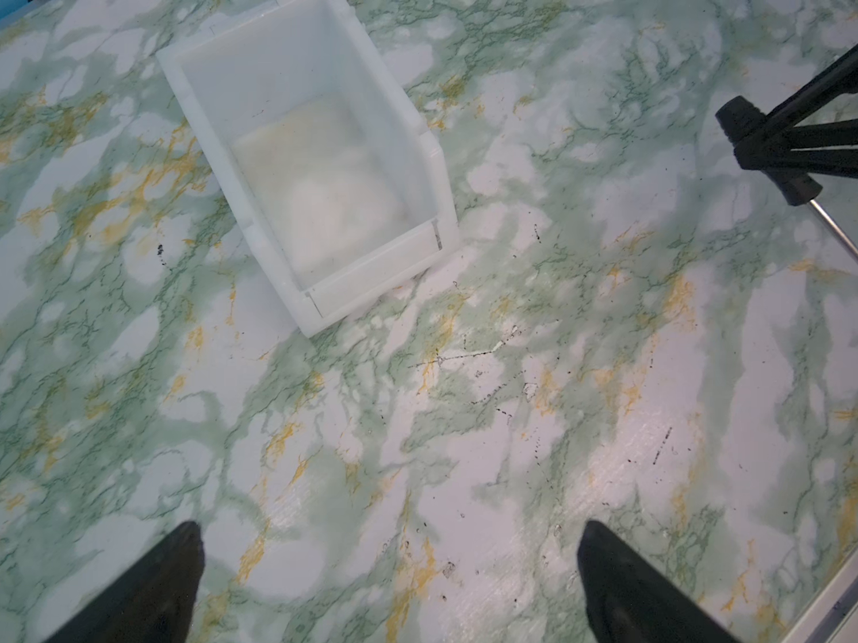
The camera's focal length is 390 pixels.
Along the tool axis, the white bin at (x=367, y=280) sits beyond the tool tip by 0.176 meters.
